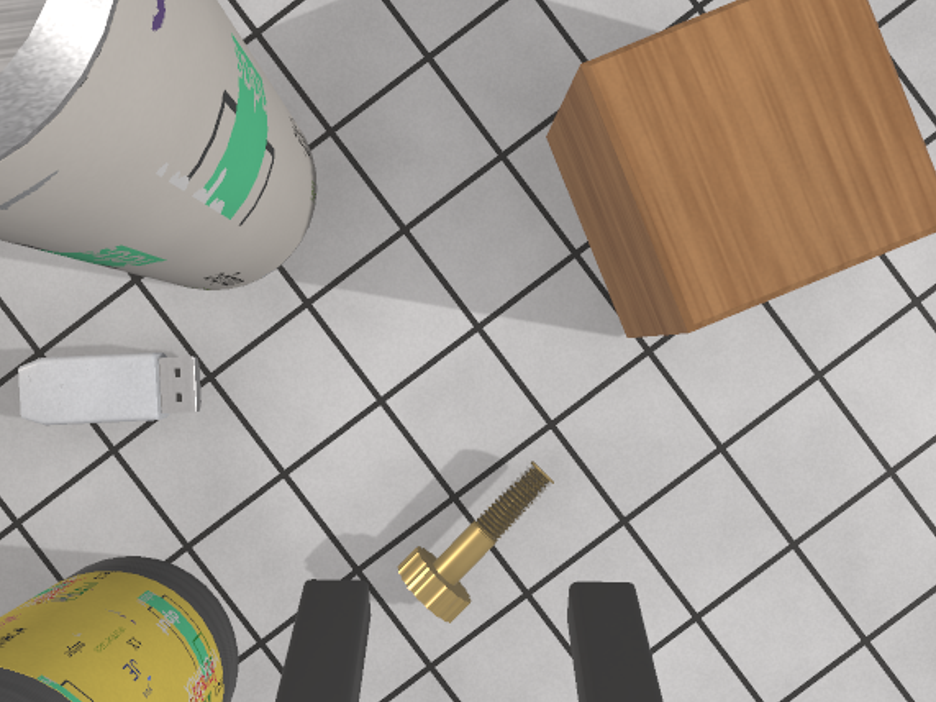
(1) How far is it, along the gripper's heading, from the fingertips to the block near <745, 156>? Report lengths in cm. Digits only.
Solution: 7
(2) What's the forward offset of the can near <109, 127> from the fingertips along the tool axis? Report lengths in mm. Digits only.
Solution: 8
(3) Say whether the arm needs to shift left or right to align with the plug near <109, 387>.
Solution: left
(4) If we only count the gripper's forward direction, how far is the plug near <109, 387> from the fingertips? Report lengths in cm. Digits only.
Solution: 9
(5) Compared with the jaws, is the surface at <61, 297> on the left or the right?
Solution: left
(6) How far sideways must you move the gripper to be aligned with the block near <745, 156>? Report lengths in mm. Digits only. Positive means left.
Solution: -52
